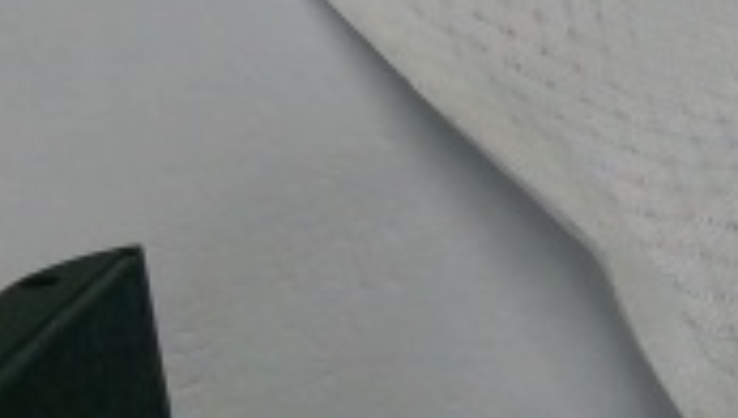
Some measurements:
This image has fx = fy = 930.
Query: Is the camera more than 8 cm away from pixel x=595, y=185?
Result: yes
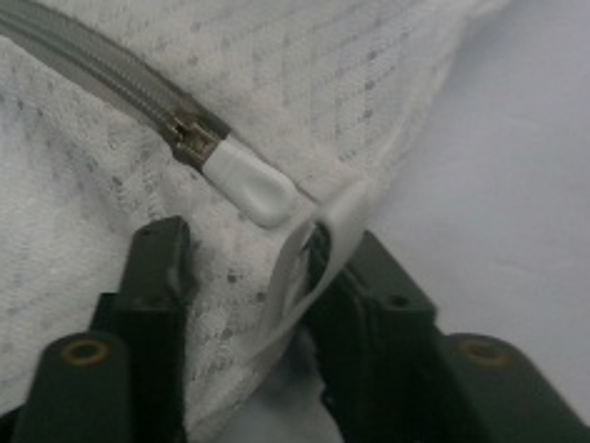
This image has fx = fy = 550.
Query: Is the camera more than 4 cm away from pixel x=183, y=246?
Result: yes
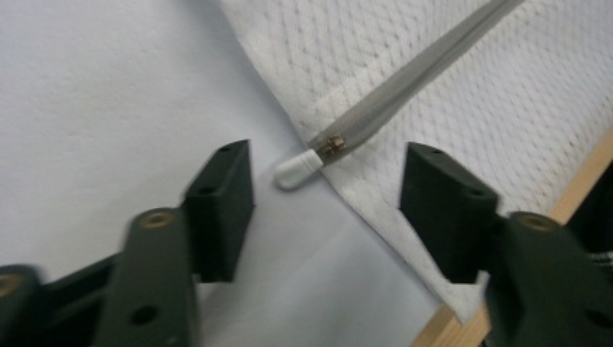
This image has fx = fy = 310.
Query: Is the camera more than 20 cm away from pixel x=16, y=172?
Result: no
